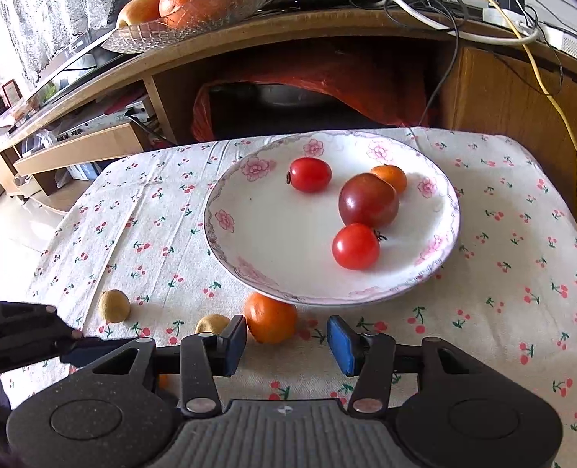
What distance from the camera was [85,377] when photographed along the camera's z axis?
51 millimetres

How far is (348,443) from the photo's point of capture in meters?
0.040

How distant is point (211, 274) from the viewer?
0.204 metres

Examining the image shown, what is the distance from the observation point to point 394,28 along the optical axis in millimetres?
224

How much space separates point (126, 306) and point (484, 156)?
0.360 metres

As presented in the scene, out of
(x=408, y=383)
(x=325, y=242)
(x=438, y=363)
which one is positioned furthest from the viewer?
(x=325, y=242)

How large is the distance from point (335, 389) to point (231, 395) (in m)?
0.059

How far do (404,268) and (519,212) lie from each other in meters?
0.144

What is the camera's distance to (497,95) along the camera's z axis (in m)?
0.231

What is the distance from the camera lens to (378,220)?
17.7 cm

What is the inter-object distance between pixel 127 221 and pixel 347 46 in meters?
0.386

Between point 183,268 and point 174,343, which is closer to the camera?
point 174,343

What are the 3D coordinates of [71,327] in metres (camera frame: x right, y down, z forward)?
(-0.133, 0.055, 0.129)

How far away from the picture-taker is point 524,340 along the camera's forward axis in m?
0.124

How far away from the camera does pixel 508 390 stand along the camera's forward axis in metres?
0.045

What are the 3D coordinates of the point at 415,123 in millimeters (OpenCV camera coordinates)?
(179, -160, 355)

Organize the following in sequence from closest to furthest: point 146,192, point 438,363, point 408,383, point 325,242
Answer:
point 438,363 < point 408,383 < point 325,242 < point 146,192

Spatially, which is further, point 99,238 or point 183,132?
point 183,132

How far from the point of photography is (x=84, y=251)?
24.0 cm

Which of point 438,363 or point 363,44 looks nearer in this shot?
point 438,363

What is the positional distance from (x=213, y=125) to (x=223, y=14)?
182 millimetres

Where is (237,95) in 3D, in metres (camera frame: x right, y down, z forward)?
(-0.077, -0.211, 0.392)

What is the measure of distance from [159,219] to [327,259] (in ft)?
0.547
